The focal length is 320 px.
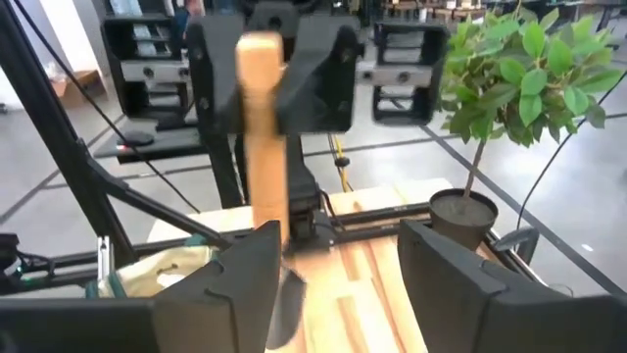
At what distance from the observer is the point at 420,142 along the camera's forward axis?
292.9 cm

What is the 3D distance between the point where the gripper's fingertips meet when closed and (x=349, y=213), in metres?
0.655

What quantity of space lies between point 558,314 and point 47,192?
11.107 feet

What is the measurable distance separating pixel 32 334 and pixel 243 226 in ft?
2.345

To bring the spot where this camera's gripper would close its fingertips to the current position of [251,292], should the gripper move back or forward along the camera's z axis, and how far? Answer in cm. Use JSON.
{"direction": "back", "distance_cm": 4.0}

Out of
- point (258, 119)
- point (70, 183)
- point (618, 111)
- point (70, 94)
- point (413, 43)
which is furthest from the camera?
point (70, 94)

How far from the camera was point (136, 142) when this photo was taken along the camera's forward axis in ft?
3.364

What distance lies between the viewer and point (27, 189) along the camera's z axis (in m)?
2.660

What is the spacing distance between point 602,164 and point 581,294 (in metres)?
1.464

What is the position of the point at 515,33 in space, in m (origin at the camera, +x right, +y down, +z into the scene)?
(0.260, -0.183, 0.398)

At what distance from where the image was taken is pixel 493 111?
41.7cm

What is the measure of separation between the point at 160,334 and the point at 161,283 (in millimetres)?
448

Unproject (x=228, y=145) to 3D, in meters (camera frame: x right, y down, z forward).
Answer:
(-0.276, -0.111, 1.074)

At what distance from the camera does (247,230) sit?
2.315 ft

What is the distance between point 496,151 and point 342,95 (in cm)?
295.8

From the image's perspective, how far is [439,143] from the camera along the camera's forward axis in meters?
2.882

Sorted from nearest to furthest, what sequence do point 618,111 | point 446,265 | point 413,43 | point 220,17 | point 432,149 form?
1. point 446,265
2. point 220,17
3. point 413,43
4. point 432,149
5. point 618,111

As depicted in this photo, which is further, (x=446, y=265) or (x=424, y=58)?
(x=424, y=58)

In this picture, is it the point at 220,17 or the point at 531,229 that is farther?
the point at 531,229

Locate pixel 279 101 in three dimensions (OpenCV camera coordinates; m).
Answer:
(-0.011, -0.026, 0.110)

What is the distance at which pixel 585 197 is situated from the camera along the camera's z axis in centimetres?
206.2

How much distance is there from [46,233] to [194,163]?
1.146m

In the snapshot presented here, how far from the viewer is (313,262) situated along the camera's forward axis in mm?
636

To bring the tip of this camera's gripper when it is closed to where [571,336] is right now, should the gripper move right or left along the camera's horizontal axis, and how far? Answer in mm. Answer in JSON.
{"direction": "right", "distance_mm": 26}

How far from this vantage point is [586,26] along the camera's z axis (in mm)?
396

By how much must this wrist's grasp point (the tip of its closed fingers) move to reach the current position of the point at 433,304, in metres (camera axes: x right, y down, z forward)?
(0.021, 0.014, -0.027)

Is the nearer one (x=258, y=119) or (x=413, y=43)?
(x=258, y=119)
